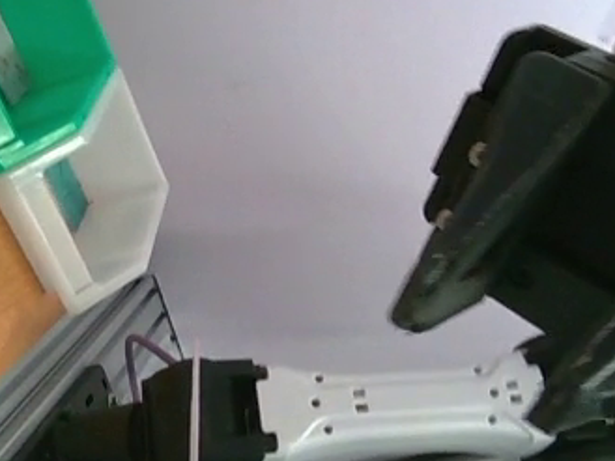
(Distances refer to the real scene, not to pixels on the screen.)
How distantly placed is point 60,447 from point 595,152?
15.47 inches

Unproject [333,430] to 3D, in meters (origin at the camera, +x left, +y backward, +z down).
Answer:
(-0.016, -0.452, 0.124)

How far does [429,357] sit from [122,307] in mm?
336

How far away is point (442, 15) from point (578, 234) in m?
0.539

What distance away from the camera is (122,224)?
0.599 m

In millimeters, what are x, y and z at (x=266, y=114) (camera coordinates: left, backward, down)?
(42, -735, -114)

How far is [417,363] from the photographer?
81.0 cm

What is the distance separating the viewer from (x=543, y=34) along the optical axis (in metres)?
0.209

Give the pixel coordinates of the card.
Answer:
(195, 433)

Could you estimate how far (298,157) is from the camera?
2.448 feet

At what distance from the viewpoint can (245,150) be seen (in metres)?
0.745

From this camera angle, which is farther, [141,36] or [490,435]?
[141,36]

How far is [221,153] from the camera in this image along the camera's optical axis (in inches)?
29.43

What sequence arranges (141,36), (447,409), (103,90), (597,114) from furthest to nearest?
(141,36) > (103,90) > (447,409) > (597,114)

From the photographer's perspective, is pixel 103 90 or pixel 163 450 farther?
pixel 103 90

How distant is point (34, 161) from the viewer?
473 mm

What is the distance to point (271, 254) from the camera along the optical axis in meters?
0.776

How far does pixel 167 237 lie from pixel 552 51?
24.16 inches
